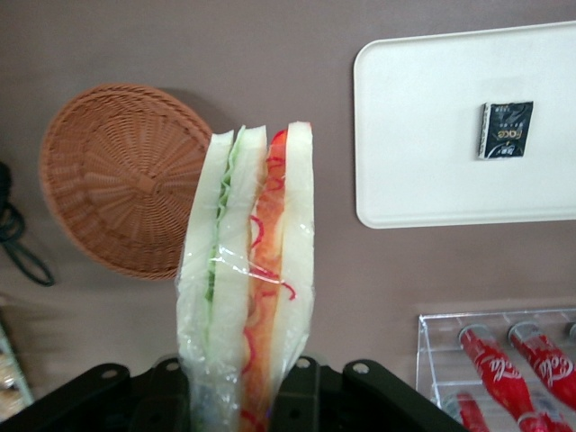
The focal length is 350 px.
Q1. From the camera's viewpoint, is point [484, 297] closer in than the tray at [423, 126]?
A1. No.

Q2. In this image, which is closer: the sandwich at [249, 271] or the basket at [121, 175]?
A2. The sandwich.

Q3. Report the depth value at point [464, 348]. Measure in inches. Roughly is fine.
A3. Roughly 23 in.

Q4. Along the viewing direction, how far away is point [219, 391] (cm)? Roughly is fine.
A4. Roughly 12 cm.

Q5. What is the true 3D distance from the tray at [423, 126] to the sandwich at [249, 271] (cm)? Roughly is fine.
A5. Roughly 44 cm.

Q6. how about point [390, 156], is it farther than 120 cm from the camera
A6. No.

